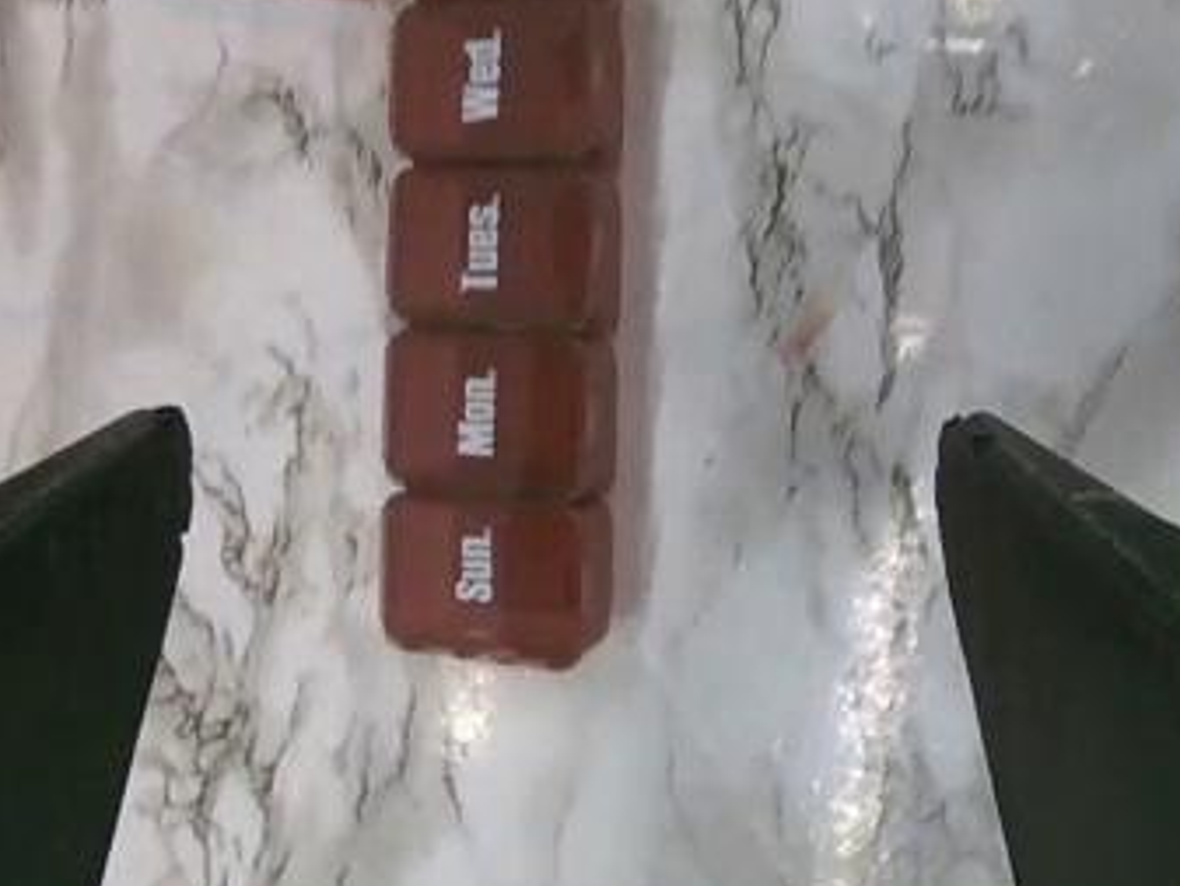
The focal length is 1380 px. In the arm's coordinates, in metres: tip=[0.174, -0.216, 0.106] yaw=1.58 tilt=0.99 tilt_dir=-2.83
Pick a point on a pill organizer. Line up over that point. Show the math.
Pill organizer: pixel (509, 89)
Going straight down, the gripper lands at: (810, 414)
Error right in the picture ≈ -0.044 m
Error up in the picture ≈ 0.055 m
Picture right, in the arm's axes = (cos(yaw), sin(yaw)) = (cos(1.58), sin(1.58)) = (-0.009, 1.000)
Picture up, in the arm's axes = (-sin(yaw), cos(yaw)) = (-1.000, -0.009)
Move = error right × picture right + error up × picture up = -0.044 × (-0.009, 1.000) + 0.055 × (-1.000, -0.009) = (-0.055, -0.044) m
Target = tip + move = (0.174, -0.216) + (-0.055, -0.044) = (0.119, -0.260) m
Distance to move = √((-0.055)² + (-0.044)²) = 0.070 m
Lined up already (within 0.02 m)? 0.070 ≥ 0.02, so no
